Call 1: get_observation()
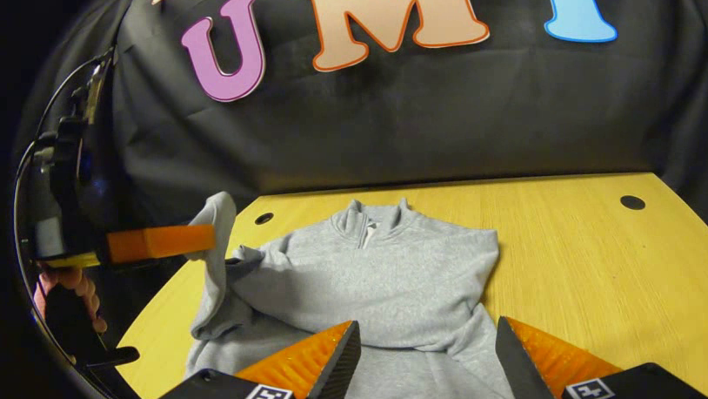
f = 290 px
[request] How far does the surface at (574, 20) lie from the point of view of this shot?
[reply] 321 mm
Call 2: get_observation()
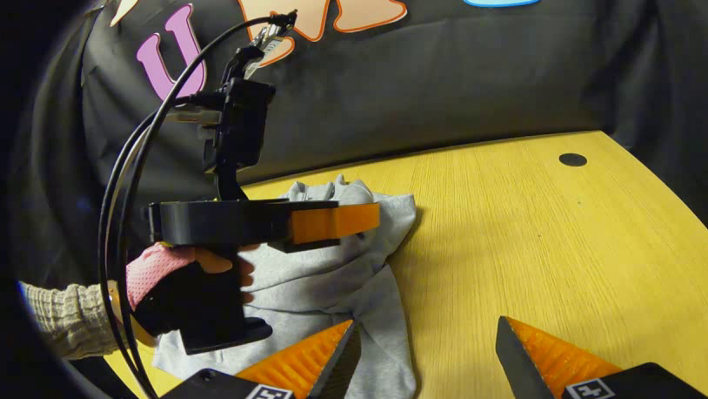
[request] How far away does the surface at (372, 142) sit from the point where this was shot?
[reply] 615 mm
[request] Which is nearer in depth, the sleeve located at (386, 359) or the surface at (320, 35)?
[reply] the sleeve located at (386, 359)
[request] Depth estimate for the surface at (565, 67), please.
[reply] 406 mm
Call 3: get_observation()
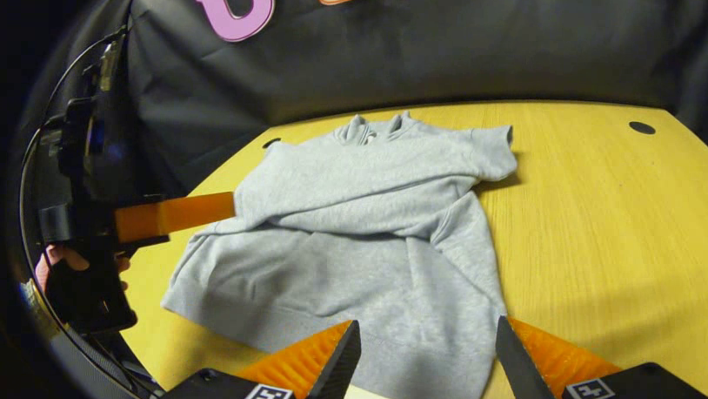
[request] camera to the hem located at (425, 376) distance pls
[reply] 148 mm
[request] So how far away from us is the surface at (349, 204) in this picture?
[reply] 289 mm
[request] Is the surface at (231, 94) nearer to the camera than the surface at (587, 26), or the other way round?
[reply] the surface at (587, 26)
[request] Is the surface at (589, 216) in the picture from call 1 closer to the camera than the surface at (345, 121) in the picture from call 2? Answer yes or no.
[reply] yes
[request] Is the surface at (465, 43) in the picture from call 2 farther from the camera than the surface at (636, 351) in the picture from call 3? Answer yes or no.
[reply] yes
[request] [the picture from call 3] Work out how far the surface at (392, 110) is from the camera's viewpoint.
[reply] 607 mm
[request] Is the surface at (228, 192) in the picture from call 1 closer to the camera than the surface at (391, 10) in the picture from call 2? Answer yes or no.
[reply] no
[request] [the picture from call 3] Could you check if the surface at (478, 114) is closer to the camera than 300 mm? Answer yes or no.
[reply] no
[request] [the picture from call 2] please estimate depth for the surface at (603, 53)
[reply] 355 mm
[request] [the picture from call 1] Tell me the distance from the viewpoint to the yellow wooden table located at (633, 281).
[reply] 215 mm
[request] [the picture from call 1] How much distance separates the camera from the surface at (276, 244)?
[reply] 561 mm
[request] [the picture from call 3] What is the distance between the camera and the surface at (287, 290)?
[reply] 256 mm
